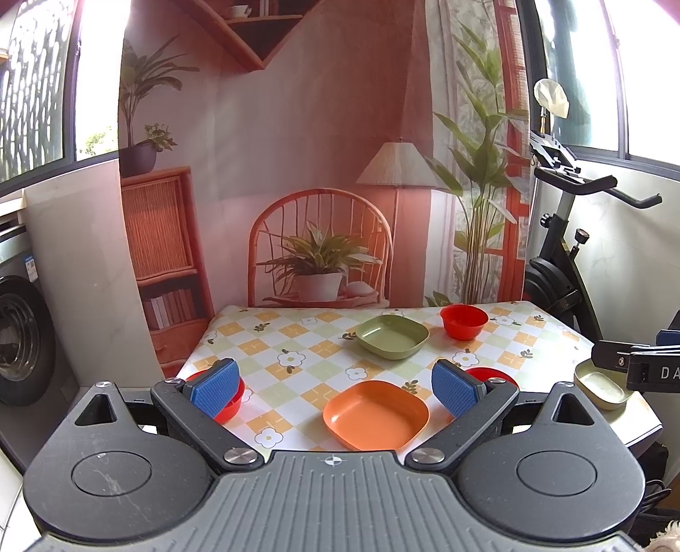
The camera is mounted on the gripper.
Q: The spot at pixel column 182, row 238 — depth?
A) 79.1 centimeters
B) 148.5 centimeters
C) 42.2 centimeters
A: A) 79.1 centimeters
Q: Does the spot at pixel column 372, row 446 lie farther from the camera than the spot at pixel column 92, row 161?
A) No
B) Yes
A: A) No
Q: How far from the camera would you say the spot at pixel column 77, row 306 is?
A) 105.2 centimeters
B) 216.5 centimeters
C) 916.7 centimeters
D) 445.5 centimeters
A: A) 105.2 centimeters
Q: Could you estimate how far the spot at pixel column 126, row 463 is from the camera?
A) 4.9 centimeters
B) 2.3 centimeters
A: A) 4.9 centimeters
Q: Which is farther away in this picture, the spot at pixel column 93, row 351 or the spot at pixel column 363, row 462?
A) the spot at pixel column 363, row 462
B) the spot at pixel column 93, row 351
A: B) the spot at pixel column 93, row 351
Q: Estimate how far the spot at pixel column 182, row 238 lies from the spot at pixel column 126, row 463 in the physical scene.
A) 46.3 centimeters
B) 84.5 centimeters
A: B) 84.5 centimeters
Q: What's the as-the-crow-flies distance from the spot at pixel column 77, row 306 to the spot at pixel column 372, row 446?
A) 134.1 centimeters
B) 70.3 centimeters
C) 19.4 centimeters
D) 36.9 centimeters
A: A) 134.1 centimeters
